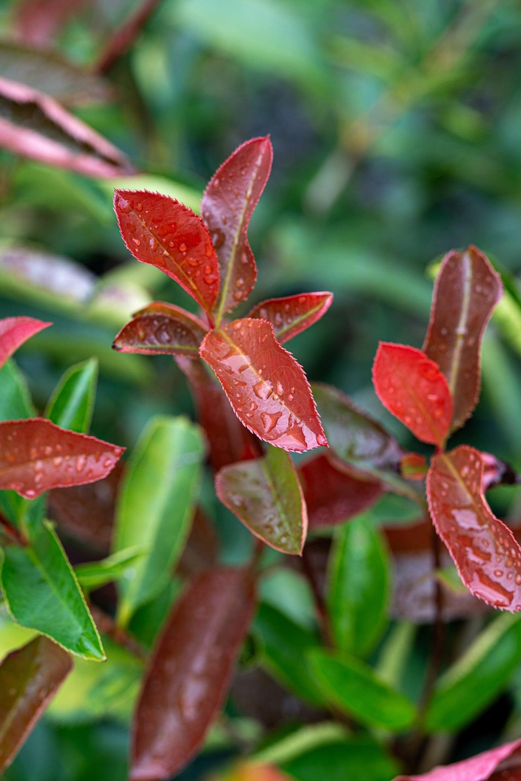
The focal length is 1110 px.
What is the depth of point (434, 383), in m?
0.308
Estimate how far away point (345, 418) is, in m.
0.328
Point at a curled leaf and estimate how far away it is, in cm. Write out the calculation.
Location: (264, 385)
Endpoints: (223, 327), (311, 447)
Size in the image = sqrt((311 - 223)^2 + (447 - 327)^2) = 149 px
True size ≈ 3.6 cm
Distance = focal length * true size / size in the image = 1110 * 3.6 / 149 = 26.8 cm
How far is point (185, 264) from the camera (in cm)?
29.1
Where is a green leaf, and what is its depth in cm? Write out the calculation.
Location: (156, 505)
Endpoints: (125, 624), (177, 418)
Size in the image = sqrt((177 - 125)^2 + (624 - 418)^2) = 212 px
True size ≈ 7.6 cm
Distance = focal length * true size / size in the image = 1110 * 7.6 / 212 = 39.8 cm
